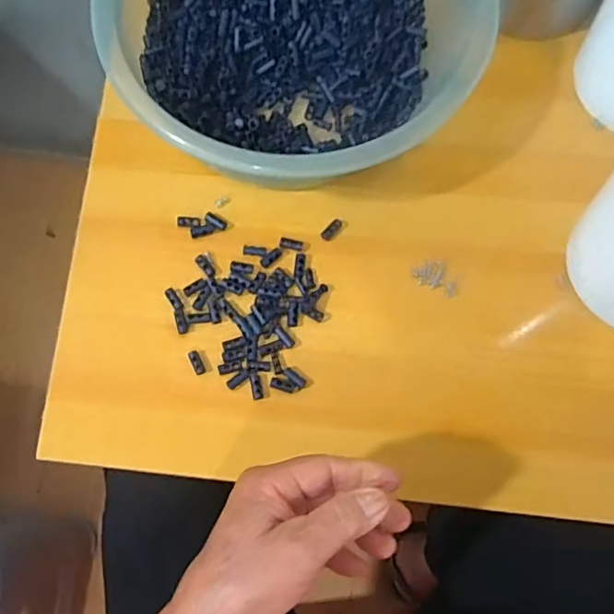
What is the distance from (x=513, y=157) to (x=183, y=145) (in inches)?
10.73

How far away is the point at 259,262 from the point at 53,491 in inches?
24.25

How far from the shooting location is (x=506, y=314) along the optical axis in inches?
18.39

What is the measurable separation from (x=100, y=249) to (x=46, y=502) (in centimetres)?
57.3

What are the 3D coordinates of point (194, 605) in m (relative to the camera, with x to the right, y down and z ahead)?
(-0.054, 0.143, 0.251)

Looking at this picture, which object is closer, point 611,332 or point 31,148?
point 611,332

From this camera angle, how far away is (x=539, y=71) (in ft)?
1.746

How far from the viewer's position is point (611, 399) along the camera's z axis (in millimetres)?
444

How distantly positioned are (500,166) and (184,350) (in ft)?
0.966

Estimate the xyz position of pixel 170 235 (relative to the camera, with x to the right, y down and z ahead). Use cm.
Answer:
(-11.2, -5.4, 45.0)

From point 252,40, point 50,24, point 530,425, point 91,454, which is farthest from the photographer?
point 50,24

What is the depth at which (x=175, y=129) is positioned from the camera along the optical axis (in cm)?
39.4

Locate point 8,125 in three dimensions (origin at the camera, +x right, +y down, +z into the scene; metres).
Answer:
(-0.495, -0.295, 0.914)

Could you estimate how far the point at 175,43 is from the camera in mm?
470

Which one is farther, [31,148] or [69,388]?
[31,148]

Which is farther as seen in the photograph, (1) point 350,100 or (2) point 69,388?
(1) point 350,100

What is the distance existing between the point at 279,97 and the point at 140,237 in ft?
0.544

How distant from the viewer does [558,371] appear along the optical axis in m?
0.454

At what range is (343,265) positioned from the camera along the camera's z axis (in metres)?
0.461

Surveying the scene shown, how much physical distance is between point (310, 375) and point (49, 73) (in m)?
0.658

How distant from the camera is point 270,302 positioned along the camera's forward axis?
43.9cm

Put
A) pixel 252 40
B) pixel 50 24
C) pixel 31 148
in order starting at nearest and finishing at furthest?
pixel 252 40, pixel 50 24, pixel 31 148

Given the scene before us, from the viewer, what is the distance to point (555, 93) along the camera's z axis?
1.728 feet
